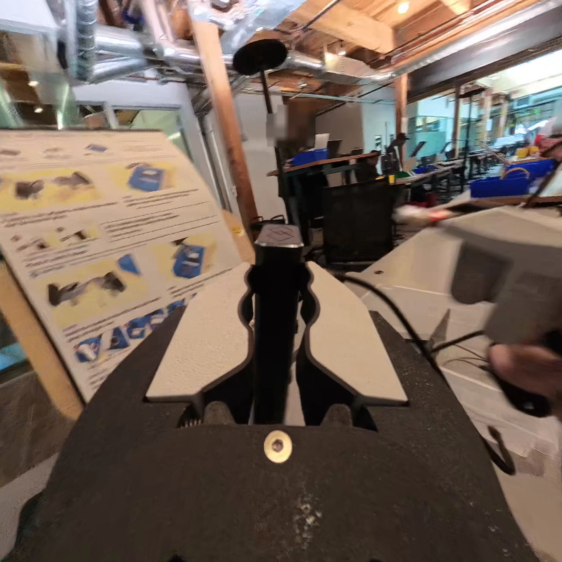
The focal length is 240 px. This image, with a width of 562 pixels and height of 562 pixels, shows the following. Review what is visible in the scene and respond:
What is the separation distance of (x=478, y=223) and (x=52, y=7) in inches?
146.60

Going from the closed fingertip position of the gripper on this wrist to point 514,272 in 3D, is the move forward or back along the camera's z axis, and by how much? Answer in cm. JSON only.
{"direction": "back", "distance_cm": 4.5}

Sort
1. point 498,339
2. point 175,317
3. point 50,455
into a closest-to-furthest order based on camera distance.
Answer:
point 175,317
point 498,339
point 50,455

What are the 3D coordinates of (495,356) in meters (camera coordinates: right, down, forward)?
(0.139, 0.049, 0.153)

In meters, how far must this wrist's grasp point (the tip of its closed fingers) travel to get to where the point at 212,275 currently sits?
0.290

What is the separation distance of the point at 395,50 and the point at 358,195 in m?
5.250

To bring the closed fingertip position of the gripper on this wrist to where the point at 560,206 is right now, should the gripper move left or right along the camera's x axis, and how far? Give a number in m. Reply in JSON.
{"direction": "right", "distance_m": 1.469}

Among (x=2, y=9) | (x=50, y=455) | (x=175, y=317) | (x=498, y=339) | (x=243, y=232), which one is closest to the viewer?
(x=175, y=317)

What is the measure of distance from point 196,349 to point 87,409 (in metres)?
0.029

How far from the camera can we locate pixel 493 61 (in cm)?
423.1

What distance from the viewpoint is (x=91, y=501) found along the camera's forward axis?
4.2 cm

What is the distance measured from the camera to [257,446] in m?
0.049

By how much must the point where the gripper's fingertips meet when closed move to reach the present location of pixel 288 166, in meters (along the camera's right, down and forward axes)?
(0.084, -1.260, 2.466)

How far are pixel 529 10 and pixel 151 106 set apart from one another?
5.709 m

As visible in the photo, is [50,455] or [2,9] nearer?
[50,455]

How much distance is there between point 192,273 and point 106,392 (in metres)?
0.344

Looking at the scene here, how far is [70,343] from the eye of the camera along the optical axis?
0.294 meters

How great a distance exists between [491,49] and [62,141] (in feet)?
22.310

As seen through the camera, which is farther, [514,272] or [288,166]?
[288,166]

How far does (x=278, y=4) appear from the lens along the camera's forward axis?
222.3 cm

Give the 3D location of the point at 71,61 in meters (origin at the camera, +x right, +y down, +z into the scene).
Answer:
(-1.959, -2.054, 2.202)

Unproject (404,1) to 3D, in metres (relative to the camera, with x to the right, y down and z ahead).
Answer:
(1.950, -4.411, 3.726)

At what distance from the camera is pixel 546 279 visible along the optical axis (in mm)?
96

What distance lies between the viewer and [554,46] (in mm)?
4011

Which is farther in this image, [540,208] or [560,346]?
[540,208]

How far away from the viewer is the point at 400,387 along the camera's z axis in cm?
6.5

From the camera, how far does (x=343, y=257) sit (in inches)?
68.17
